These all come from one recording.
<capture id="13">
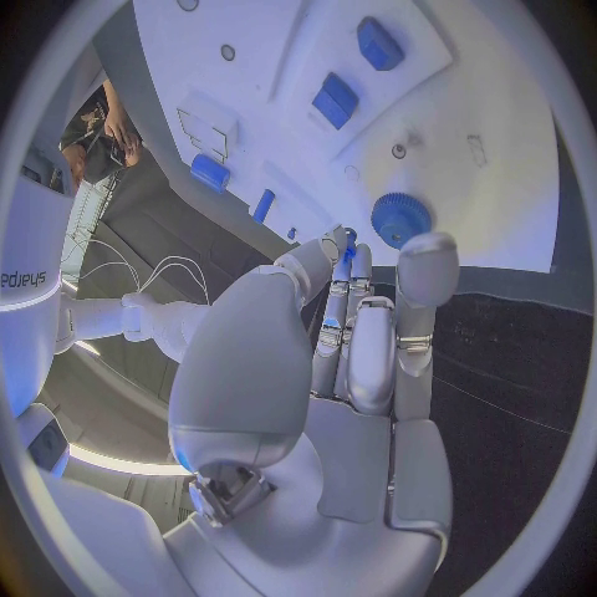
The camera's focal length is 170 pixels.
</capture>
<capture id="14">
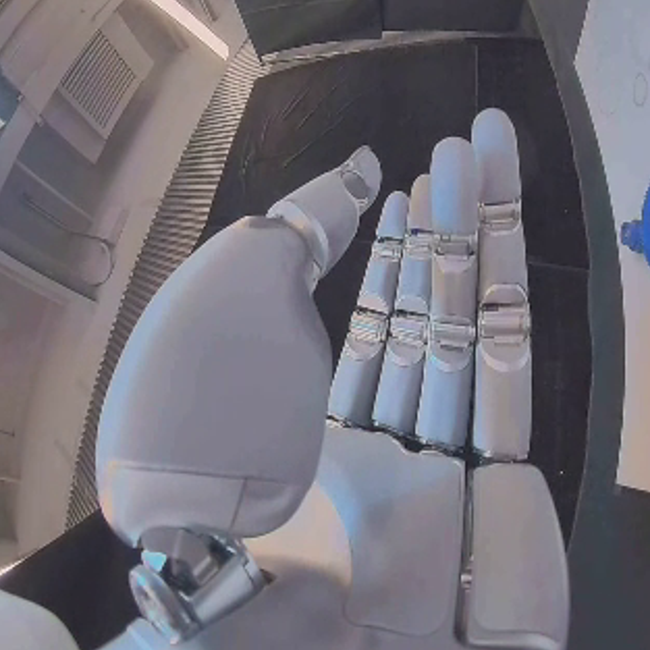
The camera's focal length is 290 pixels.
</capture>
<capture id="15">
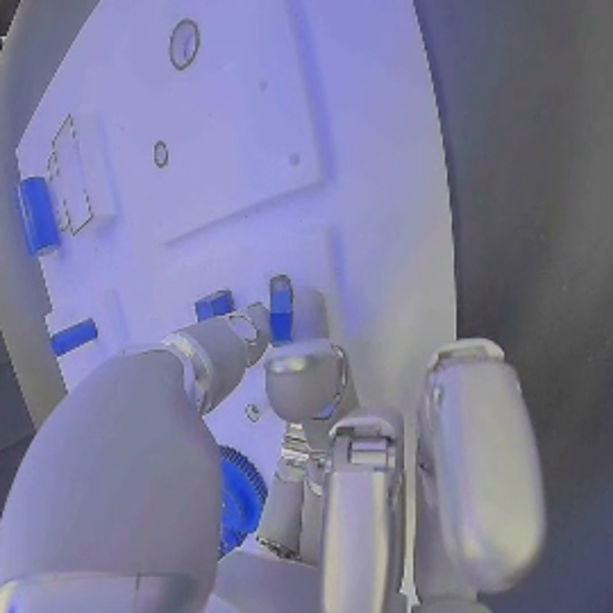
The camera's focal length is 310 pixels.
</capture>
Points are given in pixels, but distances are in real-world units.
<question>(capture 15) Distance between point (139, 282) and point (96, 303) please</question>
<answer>67 mm</answer>
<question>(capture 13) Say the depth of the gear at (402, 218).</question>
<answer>126 mm</answer>
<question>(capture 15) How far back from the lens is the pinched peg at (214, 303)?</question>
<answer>148 mm</answer>
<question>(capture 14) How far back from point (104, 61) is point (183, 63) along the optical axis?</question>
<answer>514 mm</answer>
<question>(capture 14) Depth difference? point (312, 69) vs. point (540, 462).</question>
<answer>533 mm</answer>
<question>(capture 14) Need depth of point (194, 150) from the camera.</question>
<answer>1277 mm</answer>
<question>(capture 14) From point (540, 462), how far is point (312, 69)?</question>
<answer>1456 mm</answer>
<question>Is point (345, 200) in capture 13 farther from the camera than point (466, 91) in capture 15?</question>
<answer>Yes</answer>
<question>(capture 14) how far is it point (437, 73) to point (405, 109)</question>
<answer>191 mm</answer>
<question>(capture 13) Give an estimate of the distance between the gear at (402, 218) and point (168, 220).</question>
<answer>1489 mm</answer>
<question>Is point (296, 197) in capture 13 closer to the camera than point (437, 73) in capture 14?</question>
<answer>Yes</answer>
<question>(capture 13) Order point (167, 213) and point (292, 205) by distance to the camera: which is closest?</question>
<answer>Point (292, 205)</answer>
